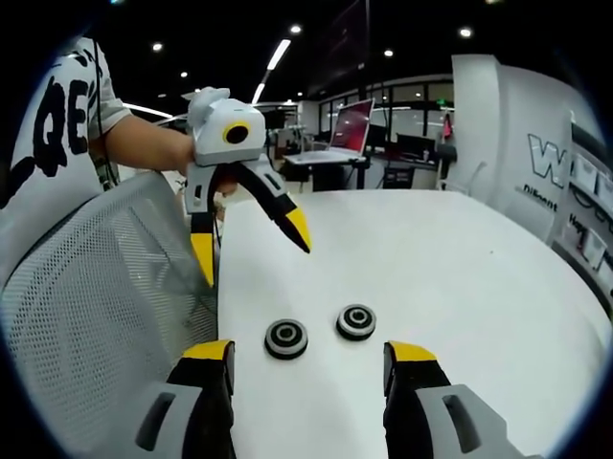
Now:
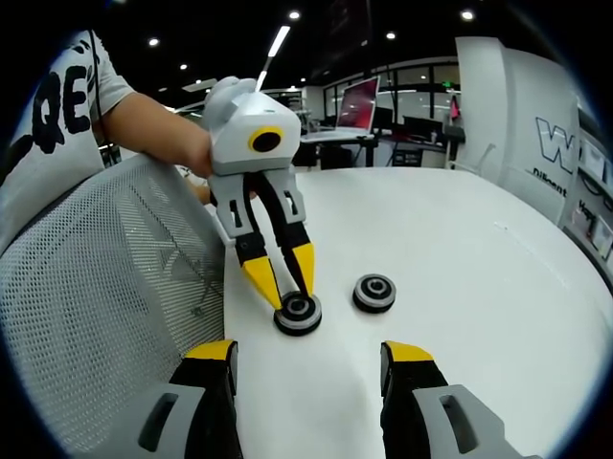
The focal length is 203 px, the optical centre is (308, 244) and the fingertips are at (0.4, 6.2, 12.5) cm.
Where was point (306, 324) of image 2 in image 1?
[293, 350]
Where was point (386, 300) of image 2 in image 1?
[367, 329]
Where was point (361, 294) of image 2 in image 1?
[344, 323]
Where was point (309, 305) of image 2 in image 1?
[296, 333]
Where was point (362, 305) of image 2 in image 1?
[345, 334]
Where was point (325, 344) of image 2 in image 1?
[311, 368]
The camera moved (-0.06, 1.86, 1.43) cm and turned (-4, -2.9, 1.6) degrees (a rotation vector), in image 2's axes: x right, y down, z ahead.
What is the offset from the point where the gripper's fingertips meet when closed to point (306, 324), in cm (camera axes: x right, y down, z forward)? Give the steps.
In image 1: (293, 350)
Lens distortion: small
With the camera's turn undone = (293, 350) rotated by (4, 2.9, -1.6) degrees = (306, 333)
Shift in y = 333 - 324 = 9 px, too small to triangulate
Depth ≈ 15.9 cm
Right of the camera ≈ -0.2 cm
Down from the camera ≈ 6.7 cm
From the fingertips = (right, down, depth) - fingertips = (-0.2, 6.7, 15.9) - (0.4, 6.2, 12.5) = (-0.6, 0.5, 3.4) cm
Between the fingers? no
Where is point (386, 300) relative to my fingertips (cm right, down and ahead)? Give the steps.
In image 1: (367, 329)
Lens distortion: too large to triangulate
Depth ≈ 17.3 cm
Right of the camera ≈ 7.2 cm
Down from the camera ≈ 5.2 cm
From the fingertips = (right, down, depth) - fingertips = (7.2, 5.2, 17.3) - (0.4, 6.2, 12.5) = (6.8, -1.0, 4.8) cm
Between the fingers? no
